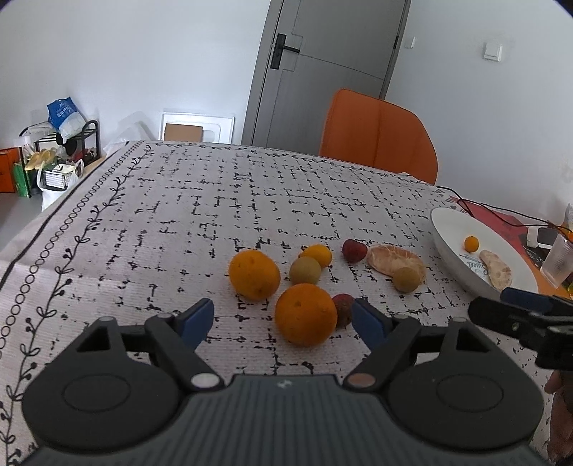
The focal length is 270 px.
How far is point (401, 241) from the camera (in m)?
0.322
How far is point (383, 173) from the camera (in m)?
0.541
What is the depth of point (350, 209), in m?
0.352
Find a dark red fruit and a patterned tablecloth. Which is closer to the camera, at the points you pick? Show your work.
Dark red fruit: at (343, 308), depth ≈ 18.9 cm
Patterned tablecloth: at (179, 222), depth ≈ 25.1 cm
Depths: 18.9 < 25.1
Closer: dark red fruit
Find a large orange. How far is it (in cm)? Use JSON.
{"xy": [306, 315], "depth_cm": 16.5}
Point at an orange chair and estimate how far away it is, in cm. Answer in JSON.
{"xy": [379, 136], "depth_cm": 81.1}
